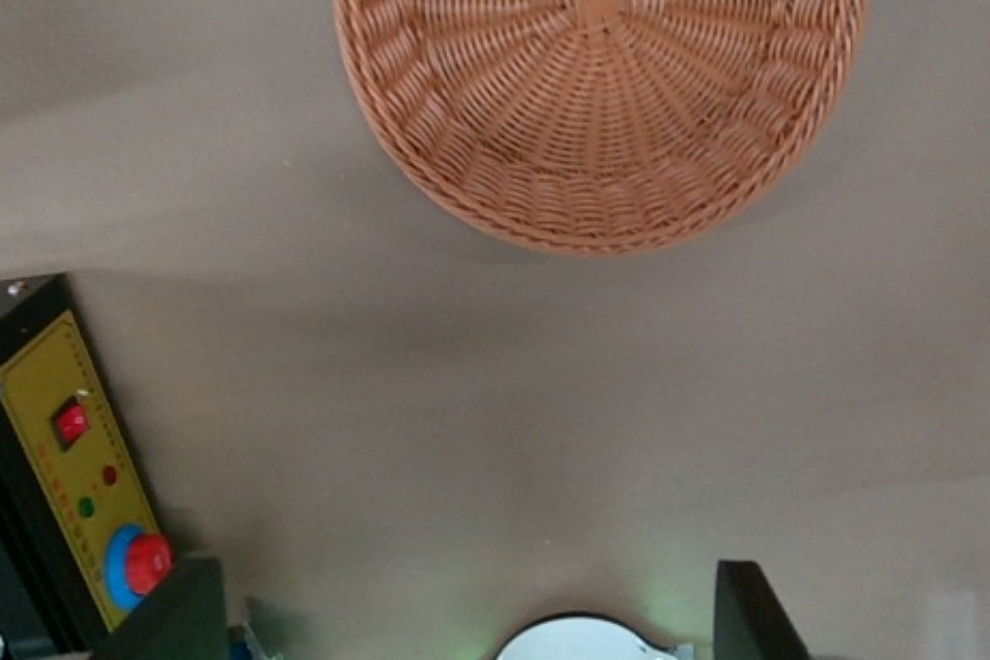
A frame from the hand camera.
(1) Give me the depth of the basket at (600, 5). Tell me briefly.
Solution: 49.7 cm from the camera.
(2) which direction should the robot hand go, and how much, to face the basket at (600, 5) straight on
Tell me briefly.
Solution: Go 5.1 cm right and 17.3 cm up.
